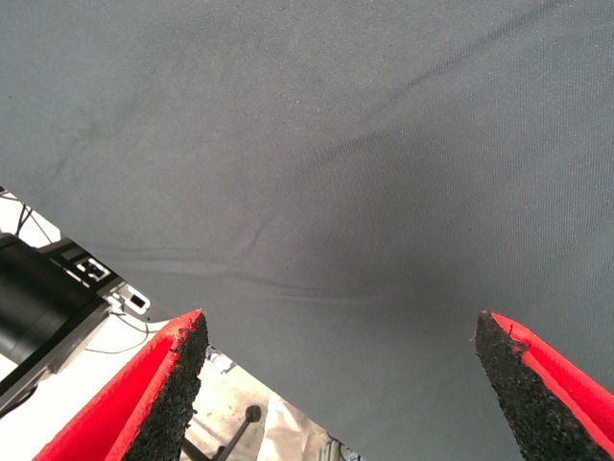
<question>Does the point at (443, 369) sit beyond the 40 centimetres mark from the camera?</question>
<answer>nope</answer>
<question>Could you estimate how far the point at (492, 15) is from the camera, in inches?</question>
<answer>6.4 inches</answer>
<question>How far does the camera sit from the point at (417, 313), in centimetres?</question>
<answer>22.7 centimetres</answer>
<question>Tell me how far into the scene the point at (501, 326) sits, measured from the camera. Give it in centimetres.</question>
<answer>8.6 centimetres</answer>
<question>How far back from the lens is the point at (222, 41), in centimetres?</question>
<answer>18.0 centimetres</answer>
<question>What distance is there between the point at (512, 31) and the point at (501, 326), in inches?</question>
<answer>5.8 inches</answer>
